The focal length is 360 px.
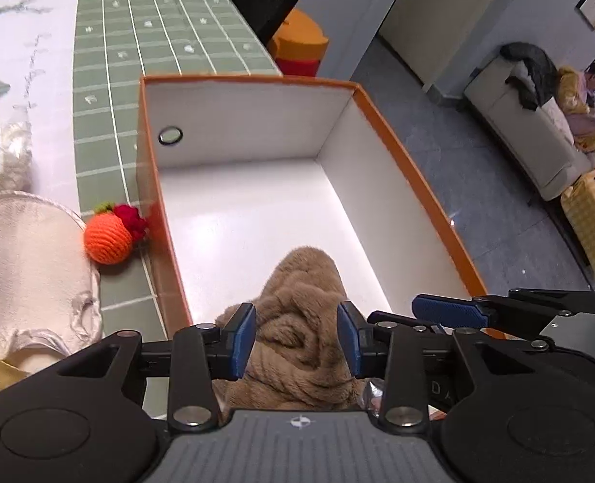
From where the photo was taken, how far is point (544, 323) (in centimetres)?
15.8

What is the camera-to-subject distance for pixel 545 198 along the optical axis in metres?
1.947

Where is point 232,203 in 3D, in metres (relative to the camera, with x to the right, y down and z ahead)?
(-0.064, -0.038, 0.354)

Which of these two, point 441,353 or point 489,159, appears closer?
point 441,353

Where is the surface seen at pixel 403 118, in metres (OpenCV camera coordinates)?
(0.626, -0.724, 1.988)

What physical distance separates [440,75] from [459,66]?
15.7 centimetres

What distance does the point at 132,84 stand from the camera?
39.1 centimetres

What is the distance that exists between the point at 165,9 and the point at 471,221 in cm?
170.3

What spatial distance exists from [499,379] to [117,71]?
50.0cm

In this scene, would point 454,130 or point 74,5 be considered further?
point 454,130

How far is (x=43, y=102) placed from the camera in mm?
329

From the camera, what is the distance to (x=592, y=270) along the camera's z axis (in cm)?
199.3

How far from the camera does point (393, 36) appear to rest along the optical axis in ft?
7.953

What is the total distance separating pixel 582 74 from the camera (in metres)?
2.162

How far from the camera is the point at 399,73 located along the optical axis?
7.565ft

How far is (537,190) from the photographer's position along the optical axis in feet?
6.724

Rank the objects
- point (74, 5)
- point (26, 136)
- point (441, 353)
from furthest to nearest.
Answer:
point (74, 5) > point (26, 136) > point (441, 353)

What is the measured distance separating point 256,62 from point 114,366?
513 millimetres

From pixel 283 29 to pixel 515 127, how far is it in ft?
5.985

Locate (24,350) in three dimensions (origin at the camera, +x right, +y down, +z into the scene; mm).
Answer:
(-200, 83, 201)

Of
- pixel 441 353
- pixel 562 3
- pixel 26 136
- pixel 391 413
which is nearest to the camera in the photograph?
pixel 391 413

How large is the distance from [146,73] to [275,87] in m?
0.223

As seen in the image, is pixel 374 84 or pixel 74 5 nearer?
pixel 74 5
